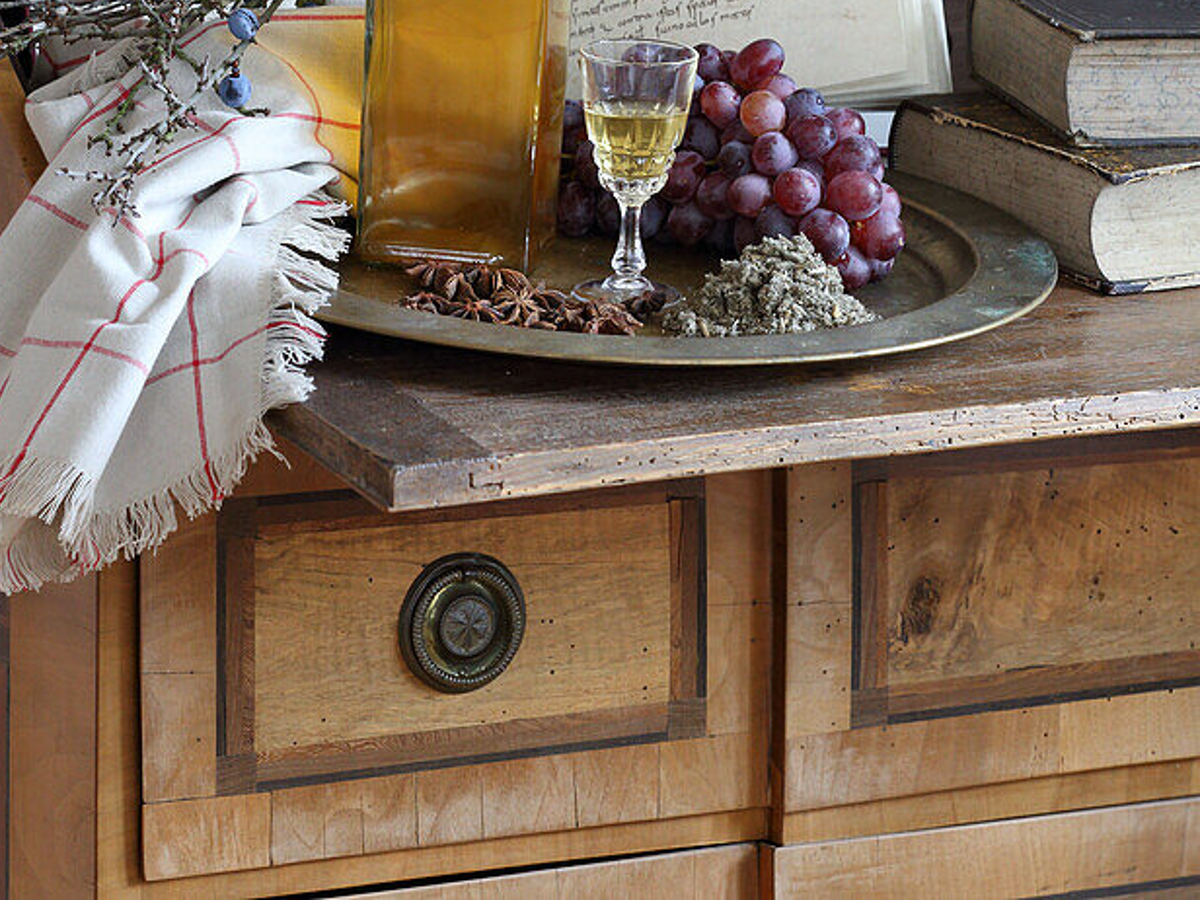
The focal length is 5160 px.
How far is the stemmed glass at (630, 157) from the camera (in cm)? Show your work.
Edge pixels: (640, 40), (618, 300)
Physical size ≈ 10.6 cm
Size in the image = √((640 - 618)² + (300 - 40)²) = 261 px
Distance = focal length × physical size / size in the image = 5160 × 10.6 / 261 = 209.6 cm
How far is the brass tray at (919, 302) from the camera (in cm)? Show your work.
Edge pixels: (325, 321), (1009, 215)
Physical size ≈ 27.7 cm
Size in the image = √((1009 - 325)² + (321 - 215)²) = 692 px
Distance = focal length × physical size / size in the image = 5160 × 27.7 / 692 = 206.5 cm
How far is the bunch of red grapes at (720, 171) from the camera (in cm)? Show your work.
Edge pixels: (563, 131), (900, 200)
Physical size ≈ 14.2 cm
Size in the image = √((900 - 563)² + (200 - 131)²) = 344 px
Distance = focal length × physical size / size in the image = 5160 × 14.2 / 344 = 213.0 cm
